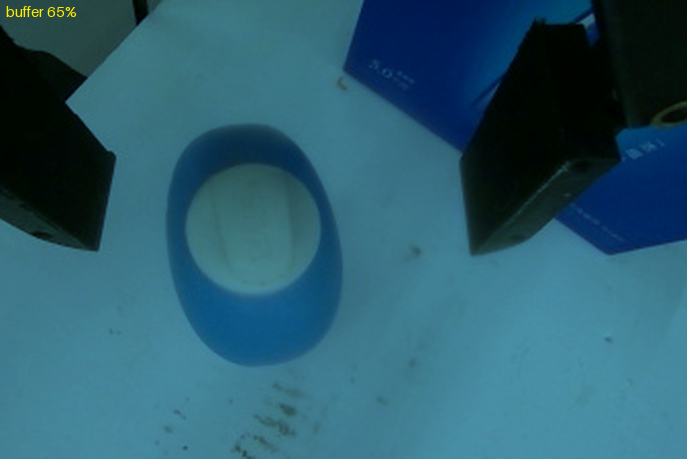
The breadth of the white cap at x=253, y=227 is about 33 mm.
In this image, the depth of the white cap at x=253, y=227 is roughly 101 mm.
